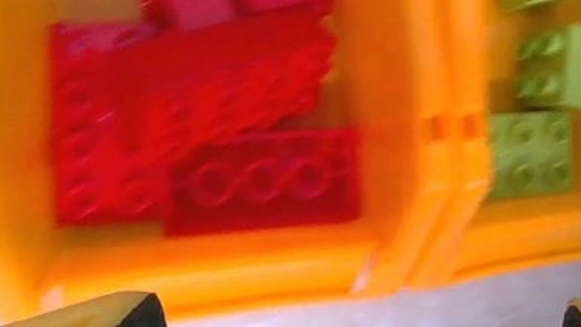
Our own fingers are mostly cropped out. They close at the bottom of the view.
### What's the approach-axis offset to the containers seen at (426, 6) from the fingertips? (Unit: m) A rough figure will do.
Looks like 0.09 meters.

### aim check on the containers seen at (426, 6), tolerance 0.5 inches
no

